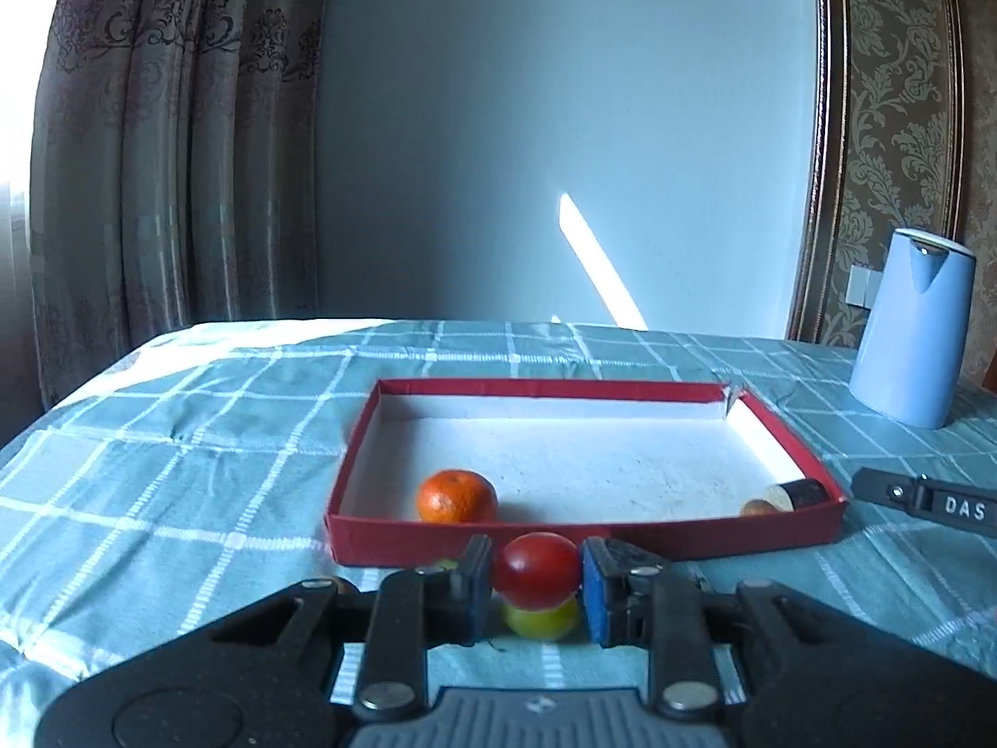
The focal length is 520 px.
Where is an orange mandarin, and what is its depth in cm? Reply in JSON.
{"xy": [457, 496], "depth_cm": 27.4}
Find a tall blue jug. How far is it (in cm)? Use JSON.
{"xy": [911, 337], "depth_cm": 49.2}
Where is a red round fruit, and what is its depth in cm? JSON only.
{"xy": [537, 570], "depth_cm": 13.8}
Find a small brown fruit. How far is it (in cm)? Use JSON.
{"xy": [757, 507], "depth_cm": 29.8}
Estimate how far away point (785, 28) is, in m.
0.85
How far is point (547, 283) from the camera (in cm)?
122.1
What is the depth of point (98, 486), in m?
0.28
